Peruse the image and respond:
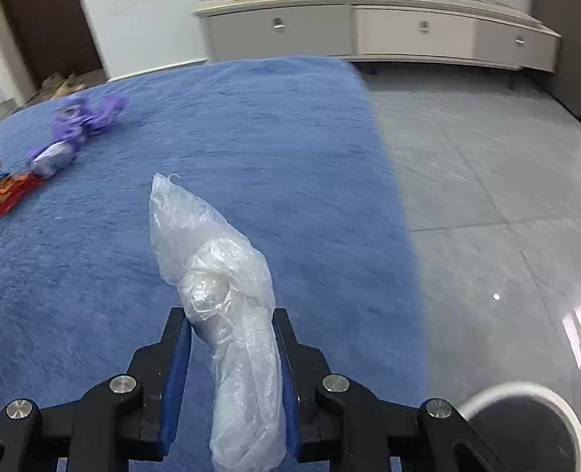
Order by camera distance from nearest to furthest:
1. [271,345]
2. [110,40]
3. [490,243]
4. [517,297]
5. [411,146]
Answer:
[271,345] < [517,297] < [490,243] < [411,146] < [110,40]

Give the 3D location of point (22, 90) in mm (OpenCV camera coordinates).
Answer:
(-2008, -1148, 1883)

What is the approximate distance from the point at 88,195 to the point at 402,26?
148.1 centimetres

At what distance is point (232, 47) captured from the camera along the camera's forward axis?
1.264 meters

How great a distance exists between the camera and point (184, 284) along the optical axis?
106 mm

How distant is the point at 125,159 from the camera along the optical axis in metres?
0.281

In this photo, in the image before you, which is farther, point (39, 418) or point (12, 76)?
point (12, 76)

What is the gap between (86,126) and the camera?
303 millimetres

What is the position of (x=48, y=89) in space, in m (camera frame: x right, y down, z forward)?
(-1.738, -1.105, 1.912)

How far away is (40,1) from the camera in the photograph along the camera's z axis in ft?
4.993

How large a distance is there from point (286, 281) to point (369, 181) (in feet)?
0.329

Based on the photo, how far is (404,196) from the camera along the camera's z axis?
3.071ft

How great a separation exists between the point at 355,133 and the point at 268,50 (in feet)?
4.038

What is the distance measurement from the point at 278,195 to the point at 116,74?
1809 mm

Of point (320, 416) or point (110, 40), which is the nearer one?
point (320, 416)

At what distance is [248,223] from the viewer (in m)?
0.219

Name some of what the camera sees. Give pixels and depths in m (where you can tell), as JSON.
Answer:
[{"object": "rug", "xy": [290, 155], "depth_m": 0.264}, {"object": "crumpled clear plastic bag", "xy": [227, 289]}, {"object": "white TV cabinet", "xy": [380, 26], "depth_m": 1.245}]

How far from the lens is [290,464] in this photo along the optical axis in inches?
4.85
